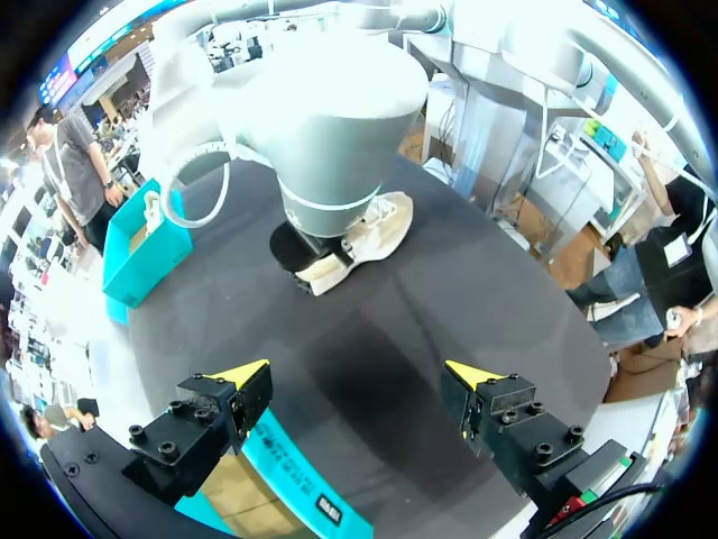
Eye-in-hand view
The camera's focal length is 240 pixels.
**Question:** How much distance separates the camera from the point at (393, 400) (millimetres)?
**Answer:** 361

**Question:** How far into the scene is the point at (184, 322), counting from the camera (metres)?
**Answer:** 0.451

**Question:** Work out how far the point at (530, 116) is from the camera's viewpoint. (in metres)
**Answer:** 0.466

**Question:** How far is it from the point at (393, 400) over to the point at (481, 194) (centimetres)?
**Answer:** 83.7

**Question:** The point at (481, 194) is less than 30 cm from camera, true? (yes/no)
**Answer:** No.

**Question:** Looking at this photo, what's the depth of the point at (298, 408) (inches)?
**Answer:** 14.4

